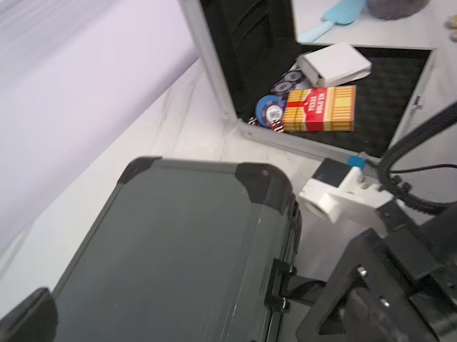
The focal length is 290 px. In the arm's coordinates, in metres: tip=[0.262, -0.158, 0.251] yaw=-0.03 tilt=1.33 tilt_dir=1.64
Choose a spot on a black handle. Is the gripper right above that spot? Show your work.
Black handle: at (296, 284)
Where the gripper would land: below the picture
Error right in the picture ~ 0.015 m
Error up in the picture ~ 0.063 m
Picture right, in the arm's axes = (cos(yaw), sin(yaw)) = (cos(-0.03), sin(-0.03)) = (1.000, -0.030)
Picture up, in the arm's axes = (-sin(yaw), cos(yaw)) = (0.030, 1.000)
Move = error right * picture right + error up * picture up = 0.015 * (1.000, -0.030) + 0.063 * (0.030, 1.000) = (0.017, 0.063) m
Goal = tip + move = (0.262, -0.158) + (0.017, 0.063) = (0.279, -0.095) m
Length of the move = sqrt(0.017**2 + 0.063**2) = 0.065 m
Lined up (within 0.02 m)? 0.065 >= 0.02, so no
